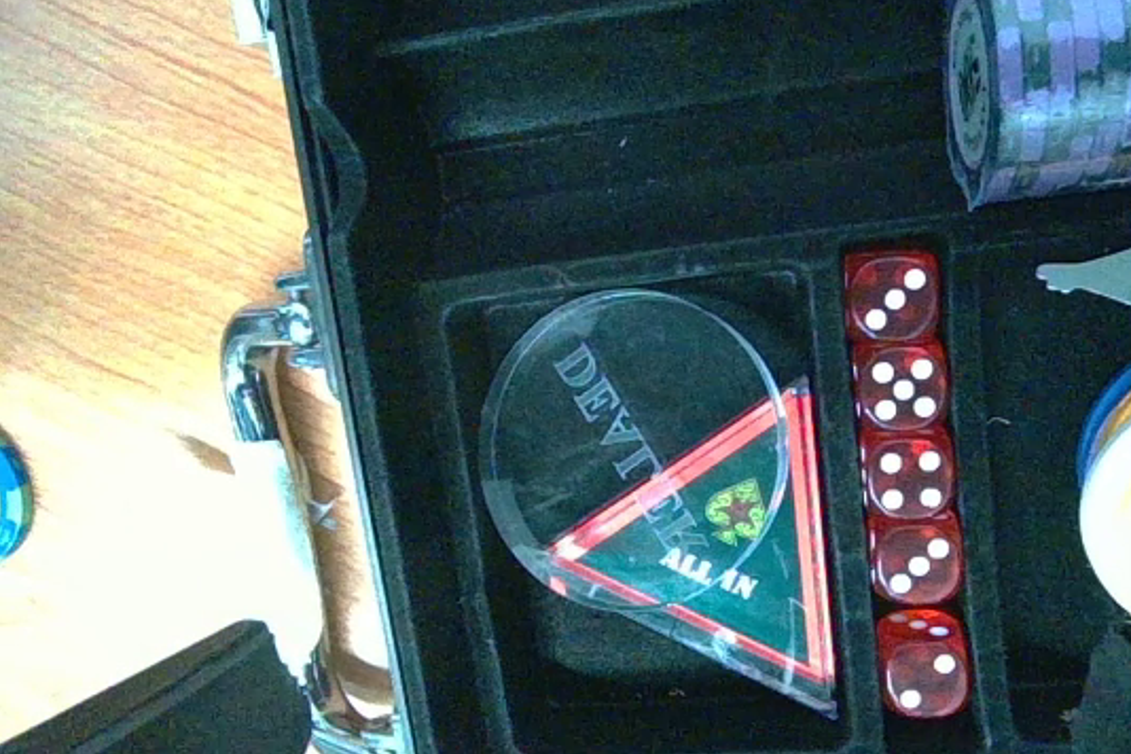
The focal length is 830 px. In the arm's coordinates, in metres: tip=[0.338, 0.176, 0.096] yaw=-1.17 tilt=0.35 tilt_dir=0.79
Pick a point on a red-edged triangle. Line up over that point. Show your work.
Red-edged triangle: at (731, 553)
Spot straight below the gripper: (735, 500)
Error right in the image ≈ -0.001 m
Error up in the image ≈ -0.012 m
Image right, in the arm's axes = (cos(yaw), sin(yaw)) = (cos(-1.17), sin(-1.17)) = (0.390, -0.921)
Image up, in the arm's axes = (-sin(yaw), cos(yaw)) = (0.921, 0.390)
Move = error right × image right + error up × image up = -0.001 × (0.390, -0.921) + (-0.012) × (0.921, 0.390) = (-0.011, -0.004) m
Goal = tip + move = (0.338, 0.176) + (-0.011, -0.004) = (0.327, 0.172) m
Length of the move = √((-0.011)² + (-0.004)²) = 0.012 m
Lined up already (within 0.02 m)? 0.012 < 0.02, so yes
